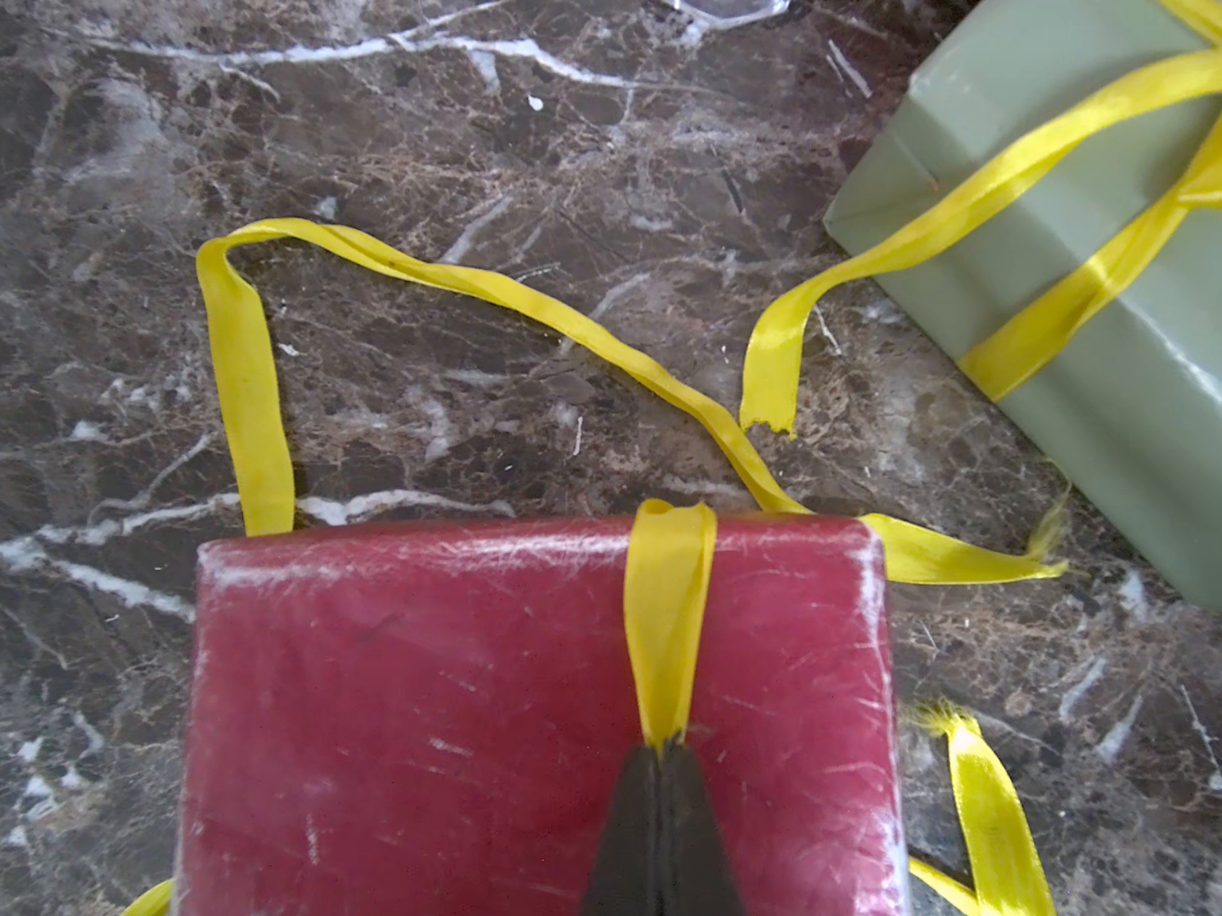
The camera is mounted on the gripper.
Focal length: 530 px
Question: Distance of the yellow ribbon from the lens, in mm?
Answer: ~98 millimeters

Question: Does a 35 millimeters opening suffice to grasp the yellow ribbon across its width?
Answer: Yes

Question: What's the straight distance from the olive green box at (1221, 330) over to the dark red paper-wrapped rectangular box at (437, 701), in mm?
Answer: ~183 millimeters

